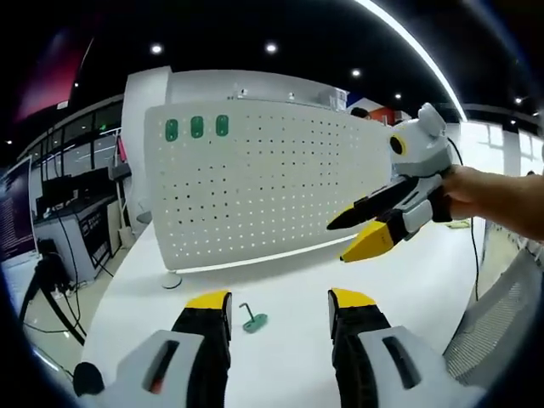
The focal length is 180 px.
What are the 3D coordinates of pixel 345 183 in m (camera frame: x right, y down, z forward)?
(0.189, -0.069, 0.467)

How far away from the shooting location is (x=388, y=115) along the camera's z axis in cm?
374.7

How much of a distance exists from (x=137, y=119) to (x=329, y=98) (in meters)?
2.962

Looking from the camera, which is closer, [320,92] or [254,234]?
[254,234]

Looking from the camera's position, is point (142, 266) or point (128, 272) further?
point (142, 266)

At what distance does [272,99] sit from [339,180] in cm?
213.0

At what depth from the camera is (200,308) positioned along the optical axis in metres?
0.076

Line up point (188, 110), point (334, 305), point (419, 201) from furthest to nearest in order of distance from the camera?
1. point (188, 110)
2. point (419, 201)
3. point (334, 305)

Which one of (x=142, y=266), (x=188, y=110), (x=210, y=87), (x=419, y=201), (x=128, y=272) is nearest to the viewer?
(x=419, y=201)

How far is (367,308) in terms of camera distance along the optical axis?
0.074m

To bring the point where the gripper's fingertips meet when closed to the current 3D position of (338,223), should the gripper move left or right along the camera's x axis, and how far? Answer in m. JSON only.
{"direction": "right", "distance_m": 0.086}

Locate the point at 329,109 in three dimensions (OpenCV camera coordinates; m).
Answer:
(0.785, -1.475, 2.310)

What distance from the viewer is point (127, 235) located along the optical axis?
1.842m

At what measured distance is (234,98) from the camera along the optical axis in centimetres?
182.8

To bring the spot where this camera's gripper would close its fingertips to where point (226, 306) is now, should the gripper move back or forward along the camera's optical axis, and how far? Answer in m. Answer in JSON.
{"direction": "back", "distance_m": 0.038}

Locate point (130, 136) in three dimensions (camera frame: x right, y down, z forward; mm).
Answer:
(-2007, -984, 1703)

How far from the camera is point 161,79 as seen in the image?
5.384 feet

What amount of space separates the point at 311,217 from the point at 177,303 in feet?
1.209

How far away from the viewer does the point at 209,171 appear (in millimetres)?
335

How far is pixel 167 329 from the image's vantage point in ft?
0.667

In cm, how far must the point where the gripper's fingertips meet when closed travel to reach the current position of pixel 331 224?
14.2

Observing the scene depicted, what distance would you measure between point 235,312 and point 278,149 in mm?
334

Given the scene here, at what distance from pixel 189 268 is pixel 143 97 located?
2.674 m

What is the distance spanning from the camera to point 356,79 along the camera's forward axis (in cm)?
272.2

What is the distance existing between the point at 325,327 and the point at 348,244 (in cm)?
30.9

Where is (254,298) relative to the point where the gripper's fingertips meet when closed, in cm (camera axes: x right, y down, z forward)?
(-3.9, 11.8, 17.9)

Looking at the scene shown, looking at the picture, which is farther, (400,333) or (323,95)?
(323,95)
